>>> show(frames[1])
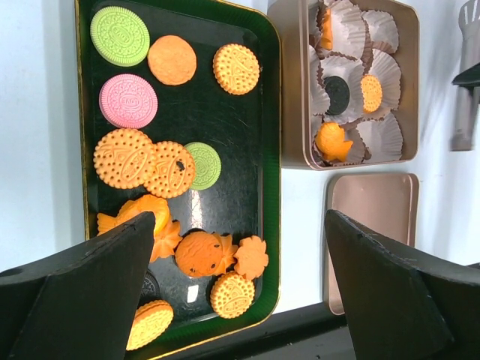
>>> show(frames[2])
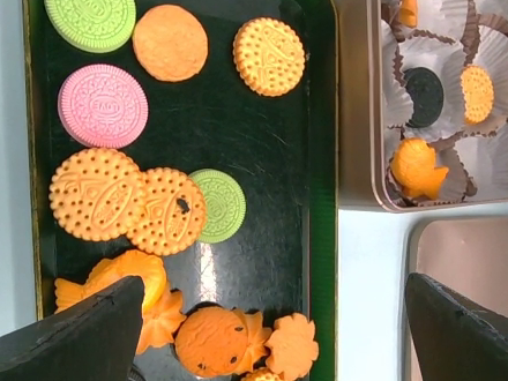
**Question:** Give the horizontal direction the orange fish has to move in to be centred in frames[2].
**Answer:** left

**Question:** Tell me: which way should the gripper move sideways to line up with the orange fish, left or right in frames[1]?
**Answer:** right

